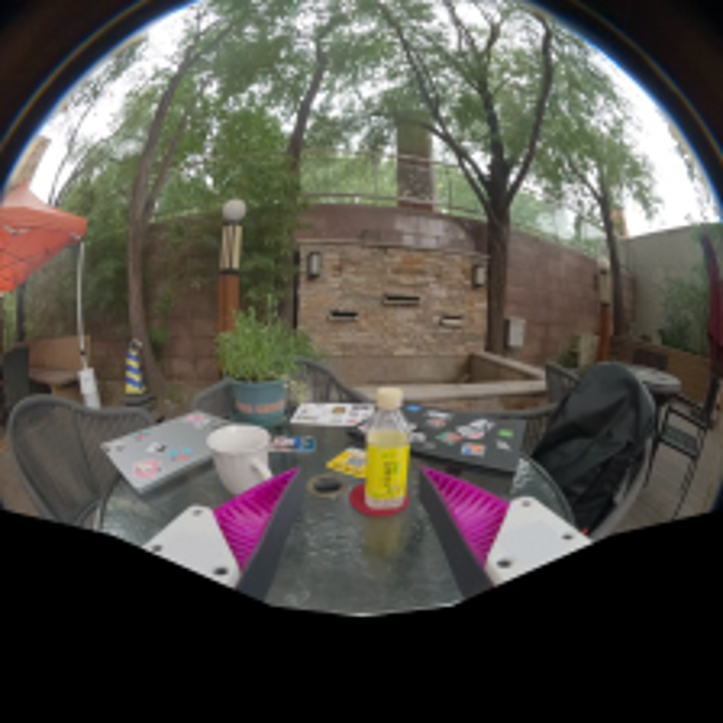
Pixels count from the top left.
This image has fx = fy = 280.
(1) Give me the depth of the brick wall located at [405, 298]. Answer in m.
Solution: approximately 3.602 metres
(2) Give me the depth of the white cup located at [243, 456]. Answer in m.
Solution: approximately 0.347 metres
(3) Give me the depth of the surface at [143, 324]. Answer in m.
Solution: approximately 2.499 metres
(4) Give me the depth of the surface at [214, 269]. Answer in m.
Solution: approximately 2.716 metres
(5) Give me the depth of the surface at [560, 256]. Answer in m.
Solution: approximately 3.745 metres
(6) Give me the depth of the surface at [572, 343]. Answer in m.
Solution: approximately 3.908 metres
